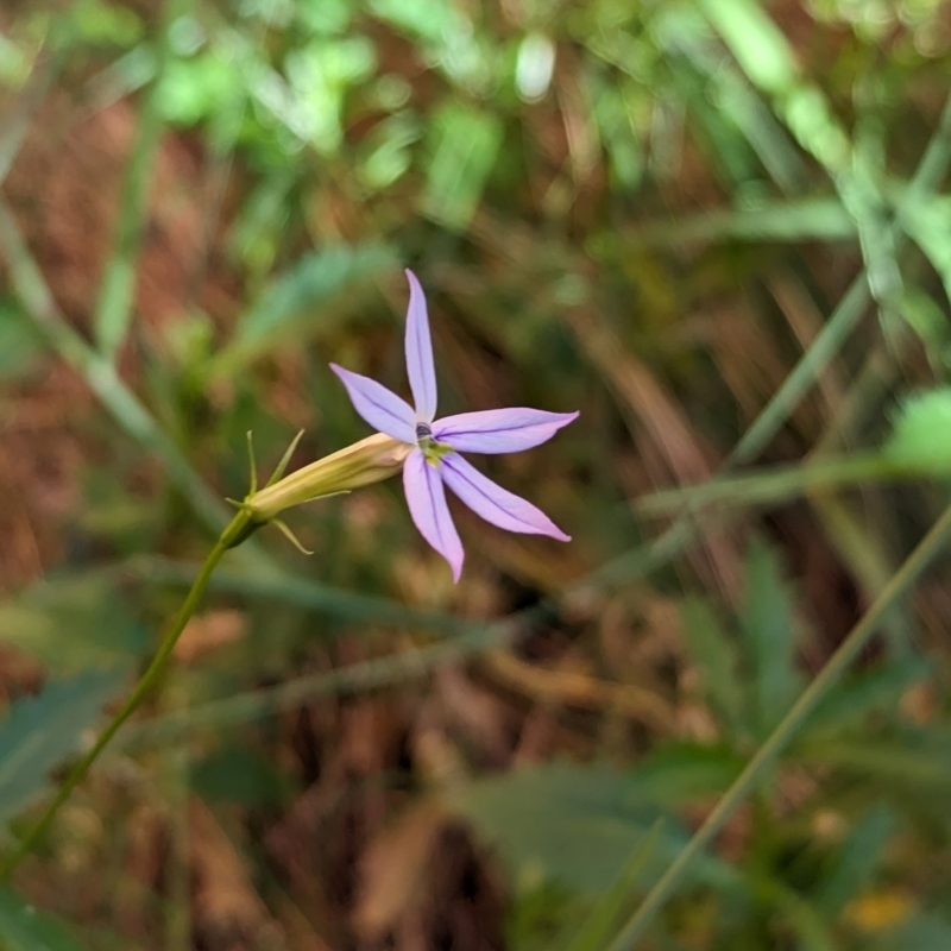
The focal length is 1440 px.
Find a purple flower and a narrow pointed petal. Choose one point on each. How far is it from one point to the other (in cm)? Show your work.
Purple flower: pixel (449, 442), depth ≈ 13.0 cm
Narrow pointed petal: pixel (420, 353), depth ≈ 12.4 cm
Gap in the image plane ≈ 0.8 cm
Depth gap = 13.0 - 12.4 = 0.6 cm
Straight-line distance = sqrt(gap in the image plane^2 + depth gap^2) = sqrt(0.8^2 + 0.6^2) = 1.0 cm
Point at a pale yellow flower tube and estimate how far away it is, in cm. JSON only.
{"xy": [331, 476], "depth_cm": 12.7}
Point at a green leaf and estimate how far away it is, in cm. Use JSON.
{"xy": [575, 826], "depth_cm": 21.0}
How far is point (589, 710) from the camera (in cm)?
27.8
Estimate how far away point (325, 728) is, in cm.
27.4
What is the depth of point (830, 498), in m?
0.276
